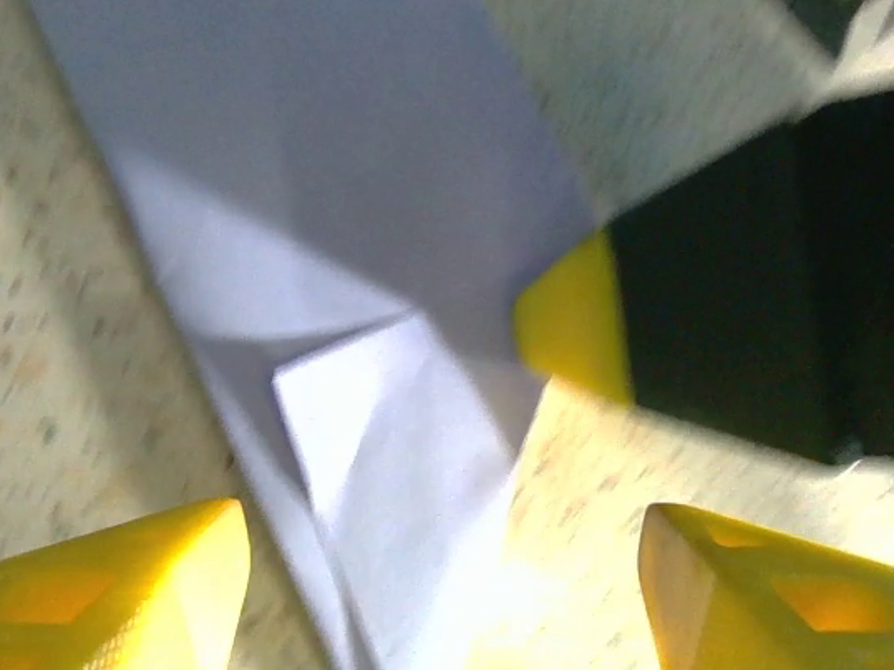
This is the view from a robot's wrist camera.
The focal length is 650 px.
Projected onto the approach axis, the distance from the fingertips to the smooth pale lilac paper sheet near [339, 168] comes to 76 mm.
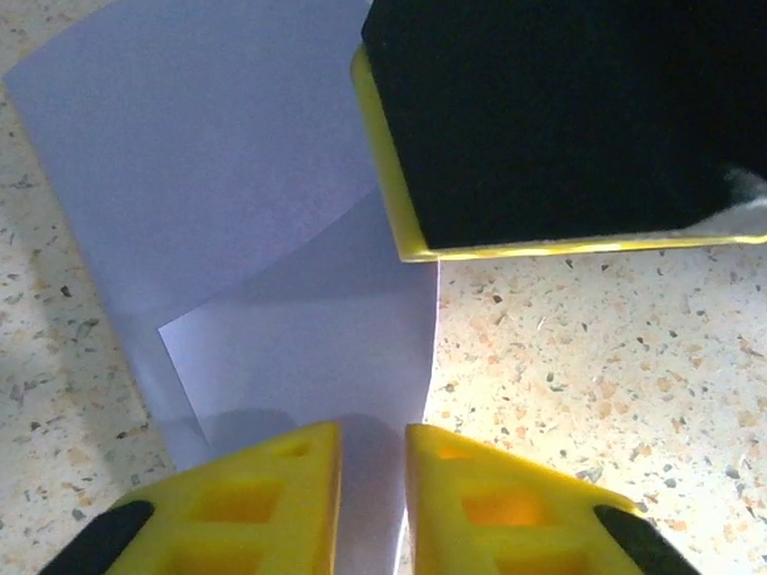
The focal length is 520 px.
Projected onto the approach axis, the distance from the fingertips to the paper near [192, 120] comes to 83 mm.
